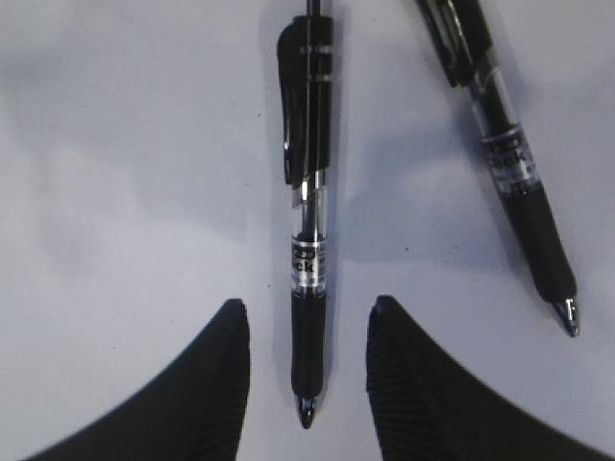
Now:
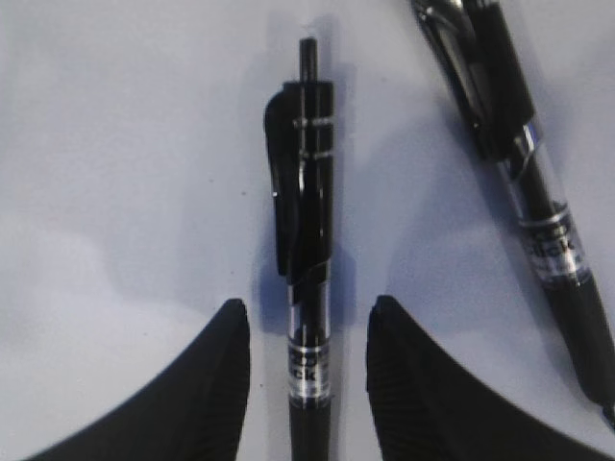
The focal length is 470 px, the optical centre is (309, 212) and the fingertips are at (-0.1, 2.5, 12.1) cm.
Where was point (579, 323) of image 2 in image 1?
[532, 225]
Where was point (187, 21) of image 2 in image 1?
out of view
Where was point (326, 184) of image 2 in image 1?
[326, 104]
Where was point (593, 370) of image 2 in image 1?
[544, 269]
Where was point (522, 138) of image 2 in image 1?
[482, 64]
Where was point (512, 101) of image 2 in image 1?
[473, 32]
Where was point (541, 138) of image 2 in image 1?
[498, 66]
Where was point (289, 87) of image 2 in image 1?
[298, 20]
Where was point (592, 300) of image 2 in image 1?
[542, 205]
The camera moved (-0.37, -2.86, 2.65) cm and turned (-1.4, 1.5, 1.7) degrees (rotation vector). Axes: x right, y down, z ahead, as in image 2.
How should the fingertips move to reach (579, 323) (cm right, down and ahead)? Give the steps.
Match in image 1: (532, 225)
Lens distortion: small
Without the rotation = (532, 225) rotated by (1.4, -1.5, -1.7) degrees = (517, 207)
Parallax in y = 207 - 323 = -116 px
Pixels from centre = 207 - 212 = -5 px
Depth = (focal length * move down - pixels from centre * move ahead) / parallax = (470 * (-2.86) - (-5) * 2.65) / (-116) = (-1344.2 - (-13.25)) / (-116) = -1330.95 / (-116) = 11.5 cm
Right of the camera = (x - centre x) * depth / focal length = (579 - 309) * 11.5 / 470 = 6.6 cm
Down from the camera = (y - centre y) * depth / focal length = (323 - 212) * 11.5 / 470 = 2.7 cm
Offset = (right, down, depth) - fingertips = (6.6, 2.7, 11.5) - (-0.1, 2.5, 12.1) = (6.7, 0.2, -0.6) cm
Between the fingers? no
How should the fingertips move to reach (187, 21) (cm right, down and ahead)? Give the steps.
Match in image 1: out of view, so can't triangulate
Estimated depth ≈ 10.8 cm
Right of the camera = (x - centre x) * depth / focal length = (187 - 309) * 10.8 / 470 = -2.8 cm
Down from the camera = (y - centre y) * depth / focal length = (21 - 212) * 10.8 / 470 = -4.4 cm
Offset = (right, down, depth) - fingertips = (-2.8, -4.4, 10.8) - (-0.1, 2.5, 12.1) = (-2.7, -6.9, -1.3) cm
Between the fingers? no
